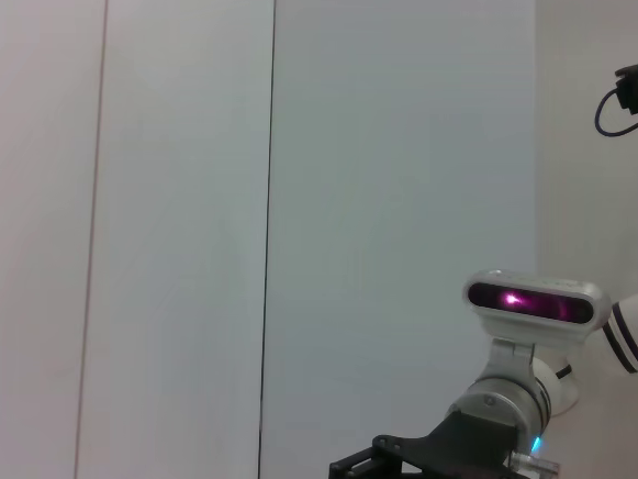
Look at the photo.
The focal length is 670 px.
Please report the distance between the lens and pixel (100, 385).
around 66.6 centimetres
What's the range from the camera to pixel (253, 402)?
around 97.4 centimetres
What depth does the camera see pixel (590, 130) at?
around 183.2 centimetres
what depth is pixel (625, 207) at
around 178.8 centimetres
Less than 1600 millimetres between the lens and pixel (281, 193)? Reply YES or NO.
YES
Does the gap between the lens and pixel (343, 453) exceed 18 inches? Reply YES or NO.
YES
